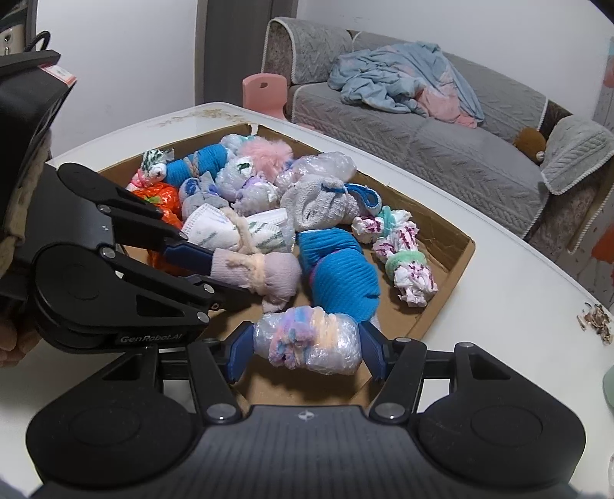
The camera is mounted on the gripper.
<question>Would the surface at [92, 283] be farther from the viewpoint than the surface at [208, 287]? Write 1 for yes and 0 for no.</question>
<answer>0</answer>
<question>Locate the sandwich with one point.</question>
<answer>Not found</answer>
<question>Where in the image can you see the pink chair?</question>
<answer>[265, 91]</answer>
